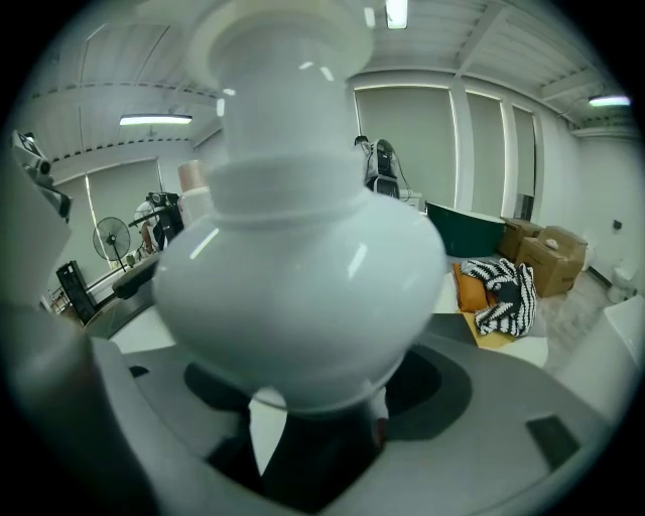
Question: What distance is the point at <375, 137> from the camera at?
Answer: 189.9 centimeters

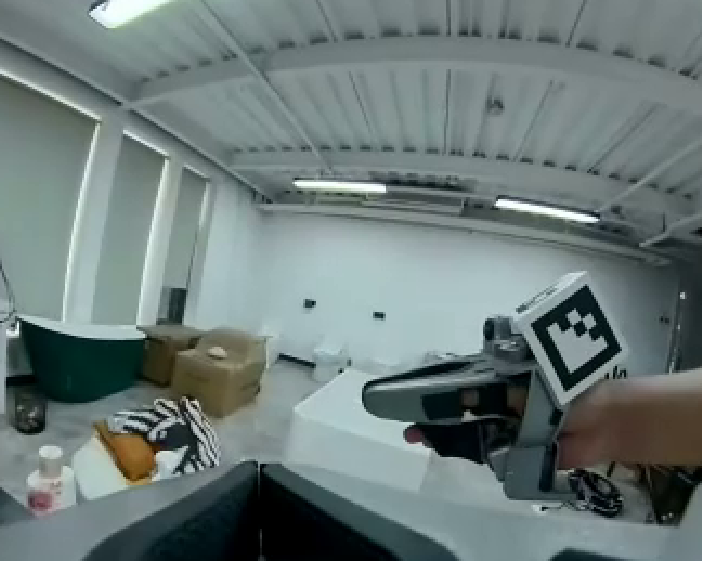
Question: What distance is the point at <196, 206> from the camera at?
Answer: 391.1 centimeters

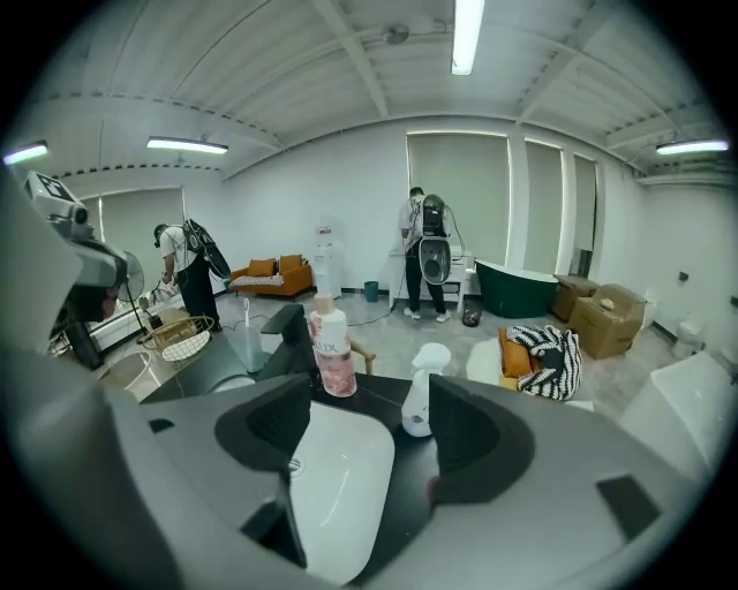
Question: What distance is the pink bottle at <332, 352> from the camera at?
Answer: 27.8 centimeters

